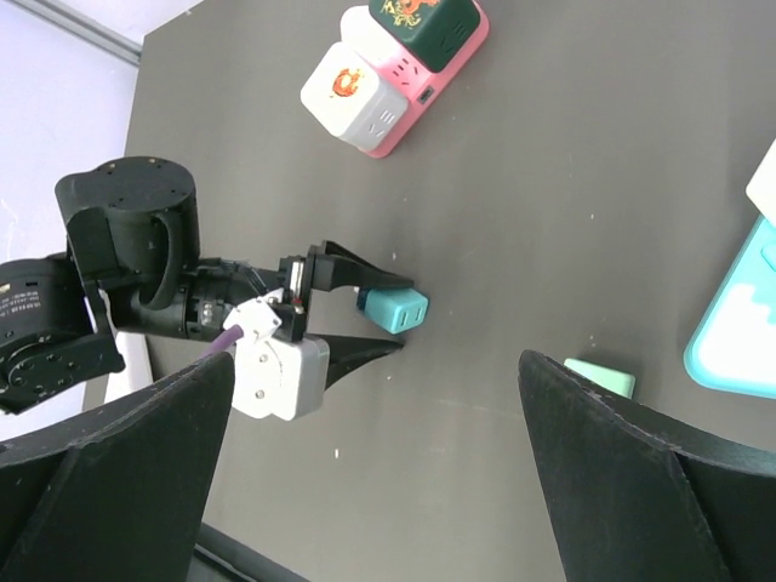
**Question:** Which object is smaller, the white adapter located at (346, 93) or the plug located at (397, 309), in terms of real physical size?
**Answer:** The plug.

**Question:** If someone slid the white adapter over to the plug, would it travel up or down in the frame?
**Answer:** Down.

